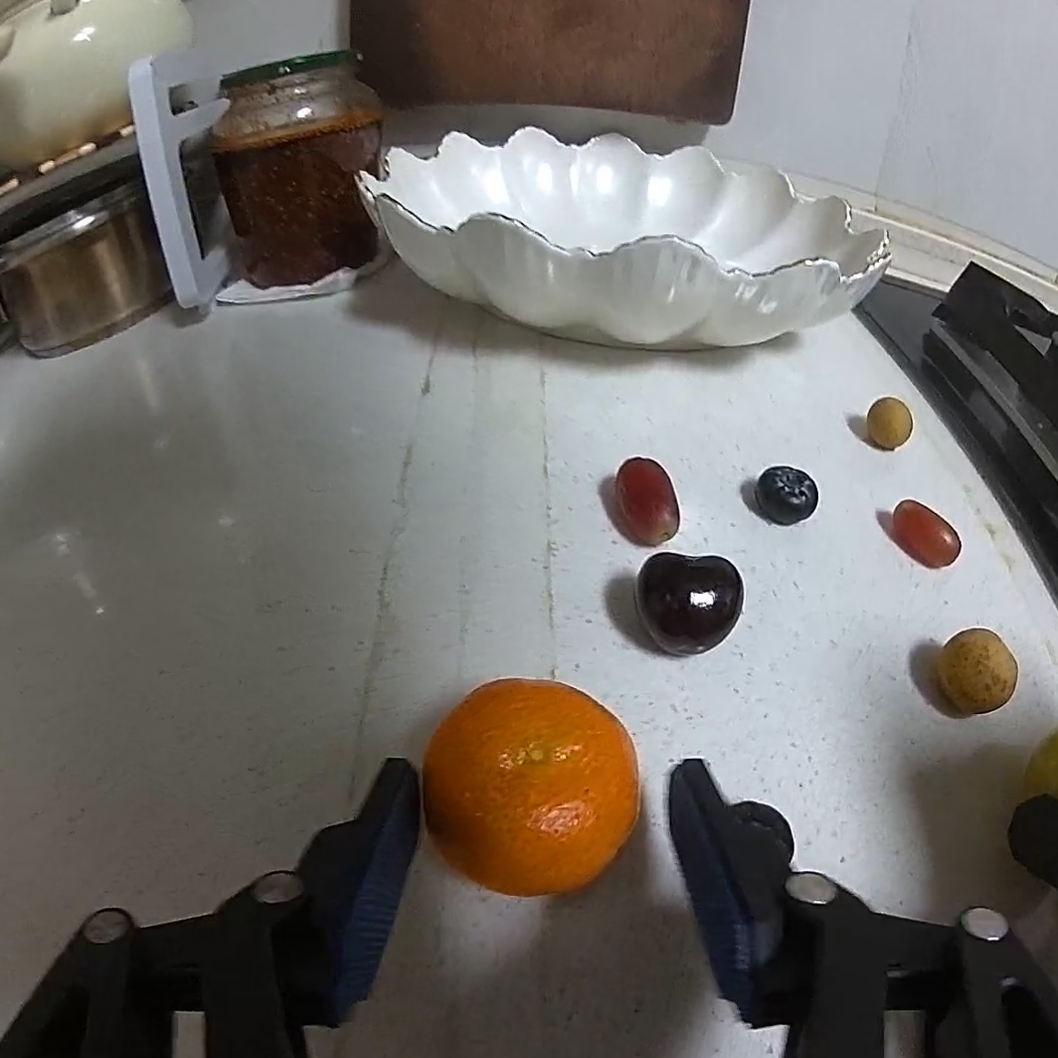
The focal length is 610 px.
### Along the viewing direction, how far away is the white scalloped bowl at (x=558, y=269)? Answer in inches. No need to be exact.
8

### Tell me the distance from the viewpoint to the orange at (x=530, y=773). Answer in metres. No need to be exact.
0.10

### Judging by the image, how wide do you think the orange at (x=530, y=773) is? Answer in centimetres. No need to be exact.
4

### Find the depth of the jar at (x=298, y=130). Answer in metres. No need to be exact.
0.22

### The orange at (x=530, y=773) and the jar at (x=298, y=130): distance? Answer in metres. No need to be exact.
0.33

